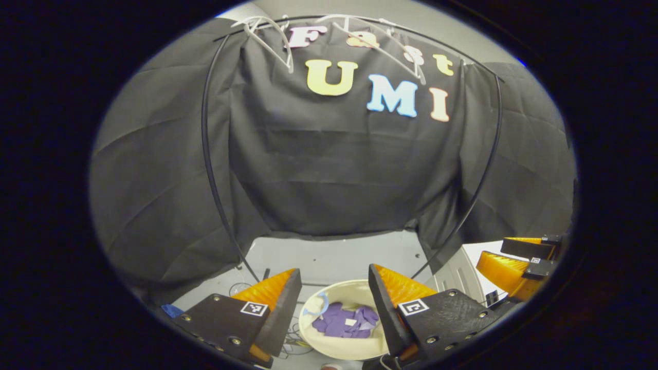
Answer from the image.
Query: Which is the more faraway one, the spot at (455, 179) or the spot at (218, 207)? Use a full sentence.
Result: Comparing the spot at (218, 207) and the spot at (455, 179), the more distant object is the spot at (455, 179).
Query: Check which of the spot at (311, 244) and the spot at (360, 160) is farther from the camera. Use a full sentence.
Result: Out of the spot at (311, 244) and the spot at (360, 160), the one further from the camera is the spot at (311, 244).
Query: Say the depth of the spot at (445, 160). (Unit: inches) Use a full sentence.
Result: Seen from the camera, the spot at (445, 160) lies at a depth of 35.9 in.
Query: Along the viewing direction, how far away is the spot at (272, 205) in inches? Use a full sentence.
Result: The camera's distance to the spot at (272, 205) comes out to 42.0 in.
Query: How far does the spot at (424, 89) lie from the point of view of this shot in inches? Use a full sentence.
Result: From where the picture was taken, the spot at (424, 89) is about 28.3 in away.
